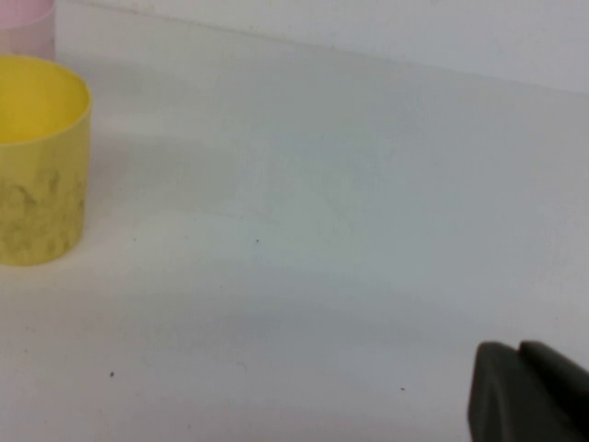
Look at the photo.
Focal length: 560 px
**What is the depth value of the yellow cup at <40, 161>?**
24.2 cm

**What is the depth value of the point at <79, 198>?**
28.5 cm

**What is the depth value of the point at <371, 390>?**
27.8 cm

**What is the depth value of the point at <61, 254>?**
29.9 cm

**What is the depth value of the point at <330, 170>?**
40.9 cm

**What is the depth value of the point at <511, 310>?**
33.8 cm

